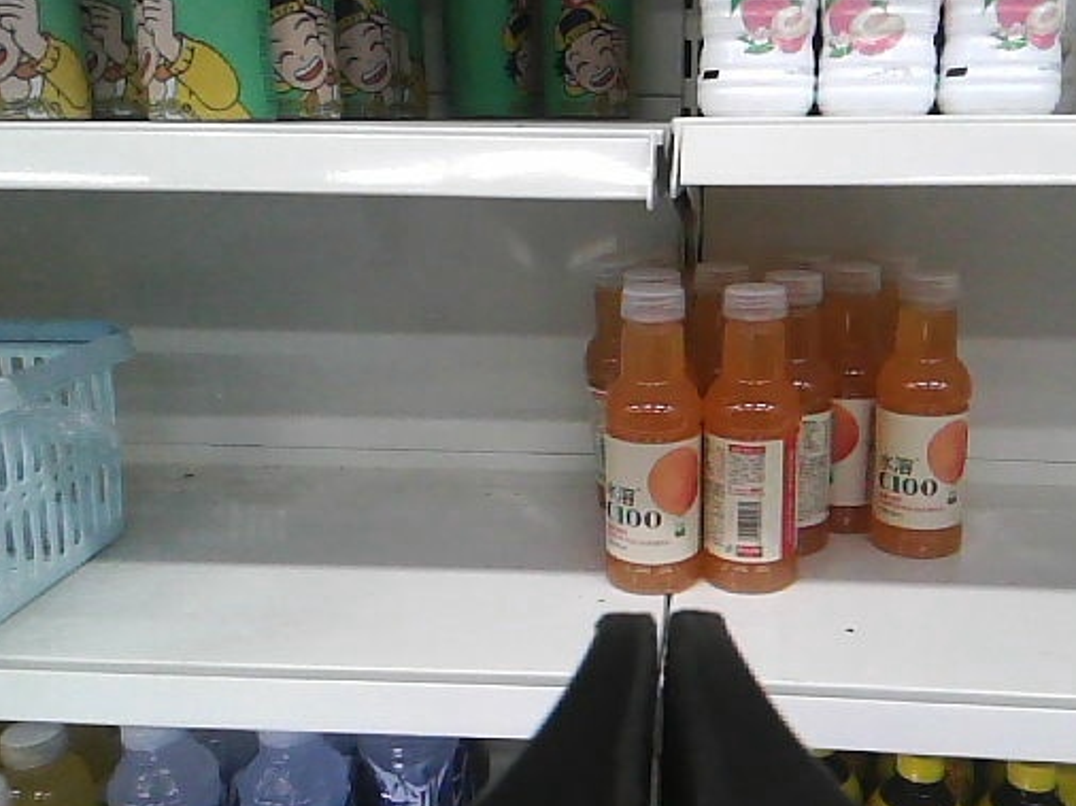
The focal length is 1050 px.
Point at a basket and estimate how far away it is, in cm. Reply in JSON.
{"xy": [52, 443], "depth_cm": 66.8}
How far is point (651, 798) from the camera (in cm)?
9.2
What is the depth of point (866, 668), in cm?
59.3
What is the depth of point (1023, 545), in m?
0.75
